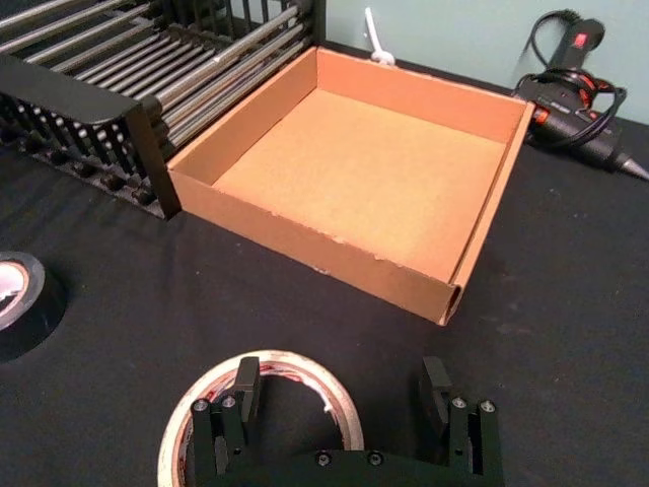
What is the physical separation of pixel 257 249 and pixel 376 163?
0.402ft

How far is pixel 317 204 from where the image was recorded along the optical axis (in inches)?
11.45

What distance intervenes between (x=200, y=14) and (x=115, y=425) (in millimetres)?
409

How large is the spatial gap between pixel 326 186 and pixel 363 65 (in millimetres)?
131

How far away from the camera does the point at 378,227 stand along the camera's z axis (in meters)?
0.276

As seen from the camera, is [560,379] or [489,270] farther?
[489,270]

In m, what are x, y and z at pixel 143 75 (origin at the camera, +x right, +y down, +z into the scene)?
(-0.182, -0.173, 0.393)

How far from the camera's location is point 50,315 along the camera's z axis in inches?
8.81

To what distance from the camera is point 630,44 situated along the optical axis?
1.096ft

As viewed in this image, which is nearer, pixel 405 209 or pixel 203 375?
pixel 203 375

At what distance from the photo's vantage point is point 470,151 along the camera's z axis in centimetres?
33.0

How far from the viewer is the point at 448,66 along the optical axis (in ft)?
1.385

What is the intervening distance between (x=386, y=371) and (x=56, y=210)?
26.0 cm

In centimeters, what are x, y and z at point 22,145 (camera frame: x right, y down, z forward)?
(-24.5, -8.4, 31.8)

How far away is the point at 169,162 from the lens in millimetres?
260

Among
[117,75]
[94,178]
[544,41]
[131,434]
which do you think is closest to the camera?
[131,434]

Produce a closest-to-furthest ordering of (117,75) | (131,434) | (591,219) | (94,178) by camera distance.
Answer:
(131,434) < (591,219) < (94,178) < (117,75)

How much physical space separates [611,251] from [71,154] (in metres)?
0.390

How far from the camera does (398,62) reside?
43.3 cm

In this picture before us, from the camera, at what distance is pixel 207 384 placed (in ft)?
0.648

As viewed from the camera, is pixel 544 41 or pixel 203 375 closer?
pixel 203 375

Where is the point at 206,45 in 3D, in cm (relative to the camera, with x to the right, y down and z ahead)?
(-13.1, -22.2, 43.0)

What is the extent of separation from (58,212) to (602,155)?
1.355 ft
